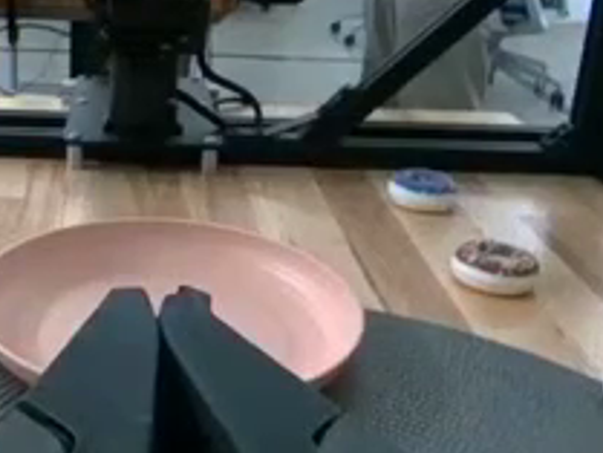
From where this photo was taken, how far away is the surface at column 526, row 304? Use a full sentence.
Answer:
Looking through the camera, the surface at column 526, row 304 is about 0.572 m away.
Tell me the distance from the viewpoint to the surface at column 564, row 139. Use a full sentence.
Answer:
From the viewpoint of this photo, the surface at column 564, row 139 is 0.796 m away.
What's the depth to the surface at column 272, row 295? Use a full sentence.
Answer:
The surface at column 272, row 295 has a depth from the camera of 0.515 m.
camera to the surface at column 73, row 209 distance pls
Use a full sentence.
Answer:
The estimated depth of the surface at column 73, row 209 from the camera is 0.640 m.
